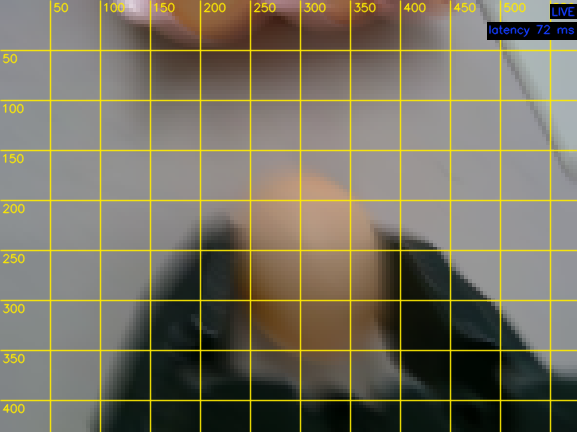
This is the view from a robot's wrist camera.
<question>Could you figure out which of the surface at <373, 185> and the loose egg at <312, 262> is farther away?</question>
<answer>the surface at <373, 185></answer>
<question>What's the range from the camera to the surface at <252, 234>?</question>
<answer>roughly 8.7 cm</answer>
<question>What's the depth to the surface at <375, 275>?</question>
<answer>roughly 8.2 cm</answer>
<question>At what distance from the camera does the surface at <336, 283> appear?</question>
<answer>roughly 7.8 cm</answer>
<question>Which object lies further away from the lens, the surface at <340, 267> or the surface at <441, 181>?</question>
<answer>the surface at <441, 181></answer>
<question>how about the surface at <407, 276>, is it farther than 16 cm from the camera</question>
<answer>no</answer>
